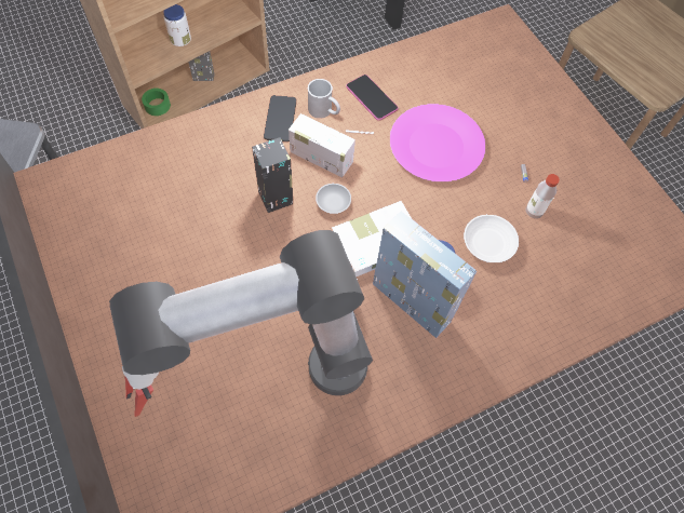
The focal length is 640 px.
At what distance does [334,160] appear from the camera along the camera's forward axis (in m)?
1.66

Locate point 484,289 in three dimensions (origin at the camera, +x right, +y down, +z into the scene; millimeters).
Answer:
(351, 82, 1578)

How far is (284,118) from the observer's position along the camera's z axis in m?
1.79

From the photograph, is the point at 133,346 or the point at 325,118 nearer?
the point at 133,346

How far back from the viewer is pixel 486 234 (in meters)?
1.65

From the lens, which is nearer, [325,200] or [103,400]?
[103,400]

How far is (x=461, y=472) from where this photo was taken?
2037mm

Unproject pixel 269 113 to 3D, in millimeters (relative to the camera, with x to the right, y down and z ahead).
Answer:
(-202, -399, 1793)

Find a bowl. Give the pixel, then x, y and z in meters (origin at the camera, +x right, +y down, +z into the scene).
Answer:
(491, 238), at (0.382, -0.047, 1.641)

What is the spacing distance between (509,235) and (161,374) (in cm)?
91.3

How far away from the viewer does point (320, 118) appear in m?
1.80

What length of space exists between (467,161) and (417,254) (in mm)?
543

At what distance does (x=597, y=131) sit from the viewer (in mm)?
1817

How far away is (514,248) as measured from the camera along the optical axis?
1605 mm

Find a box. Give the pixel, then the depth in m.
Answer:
[273,174], 1.517 m

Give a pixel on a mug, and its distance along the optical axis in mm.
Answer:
[323,104], 1751 mm

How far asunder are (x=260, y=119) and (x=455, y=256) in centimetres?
77.5

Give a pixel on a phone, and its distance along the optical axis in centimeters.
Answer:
(280, 118), 178.7 centimeters

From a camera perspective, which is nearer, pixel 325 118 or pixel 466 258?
pixel 466 258

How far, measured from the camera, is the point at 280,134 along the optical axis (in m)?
1.76

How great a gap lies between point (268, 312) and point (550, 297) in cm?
86.0
